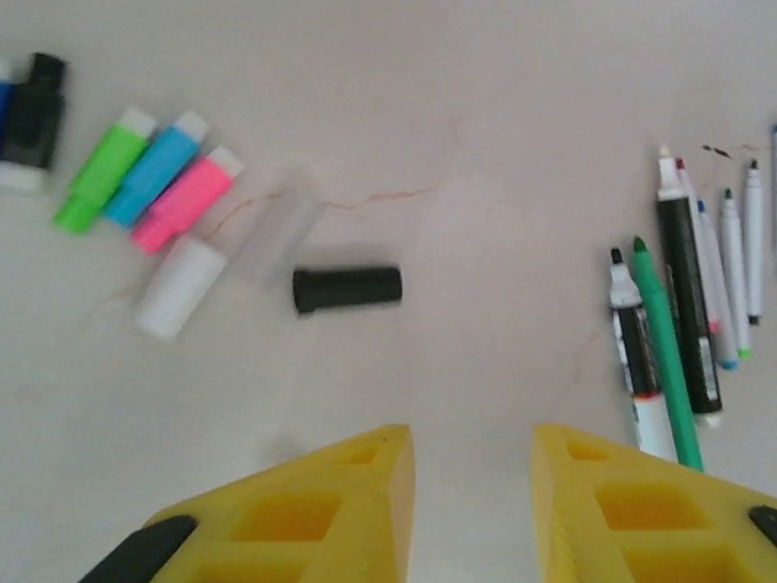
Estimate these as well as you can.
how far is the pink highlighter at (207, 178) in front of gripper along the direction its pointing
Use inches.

Roughly 4.2 inches ahead of the tips.

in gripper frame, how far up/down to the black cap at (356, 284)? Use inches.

The up/down move of the end effector in its own frame that lines it up with the black cap at (356, 284) is 1.2 inches down.

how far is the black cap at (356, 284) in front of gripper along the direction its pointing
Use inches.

Roughly 4.2 inches ahead of the tips.

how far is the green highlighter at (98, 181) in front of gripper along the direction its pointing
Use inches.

Roughly 3.6 inches ahead of the tips.

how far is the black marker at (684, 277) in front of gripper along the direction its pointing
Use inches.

Roughly 6.7 inches ahead of the tips.

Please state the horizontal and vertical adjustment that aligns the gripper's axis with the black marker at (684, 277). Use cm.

To line the gripper up with the black marker at (684, 277) in its own frame, it should move 10.3 centimetres right and 6.3 centimetres down.

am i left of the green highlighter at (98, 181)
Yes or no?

No.

